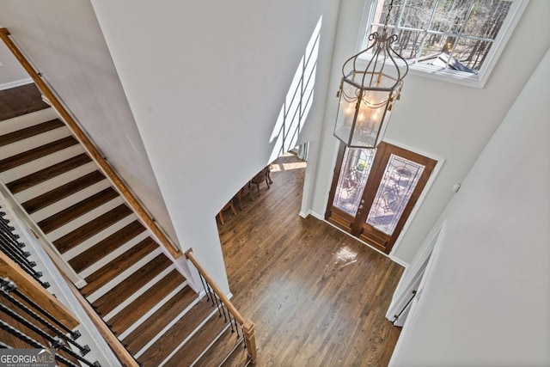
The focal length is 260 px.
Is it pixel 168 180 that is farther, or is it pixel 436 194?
pixel 436 194

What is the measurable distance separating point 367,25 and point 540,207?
3.18 metres

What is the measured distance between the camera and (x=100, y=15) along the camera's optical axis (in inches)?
54.5

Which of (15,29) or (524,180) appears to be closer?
(524,180)

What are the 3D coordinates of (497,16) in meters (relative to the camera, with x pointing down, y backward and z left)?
(-1.62, -2.50, -2.16)

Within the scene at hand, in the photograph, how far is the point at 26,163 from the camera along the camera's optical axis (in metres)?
3.22

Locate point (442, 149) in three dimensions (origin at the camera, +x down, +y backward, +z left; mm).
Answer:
(-430, -3297, -2146)

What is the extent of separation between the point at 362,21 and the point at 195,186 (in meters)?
2.89

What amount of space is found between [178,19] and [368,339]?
4.38 metres

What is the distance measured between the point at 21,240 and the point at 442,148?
4557 mm

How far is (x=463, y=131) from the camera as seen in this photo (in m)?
3.02

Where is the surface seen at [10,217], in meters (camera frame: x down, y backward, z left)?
(0.31, -2.38, 2.45)

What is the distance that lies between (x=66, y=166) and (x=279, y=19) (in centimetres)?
333

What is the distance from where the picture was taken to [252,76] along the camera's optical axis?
2.58m

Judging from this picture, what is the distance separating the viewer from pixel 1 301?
145cm

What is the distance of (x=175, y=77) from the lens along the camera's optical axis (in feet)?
6.32

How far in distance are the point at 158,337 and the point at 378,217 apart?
12.5ft

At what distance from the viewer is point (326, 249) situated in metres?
4.92

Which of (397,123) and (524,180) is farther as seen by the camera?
(397,123)

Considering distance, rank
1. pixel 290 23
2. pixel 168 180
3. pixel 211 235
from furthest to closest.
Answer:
pixel 211 235 > pixel 290 23 > pixel 168 180

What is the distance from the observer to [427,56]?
303cm

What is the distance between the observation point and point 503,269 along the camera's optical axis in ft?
3.24

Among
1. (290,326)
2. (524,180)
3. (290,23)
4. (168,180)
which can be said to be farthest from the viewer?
(290,326)
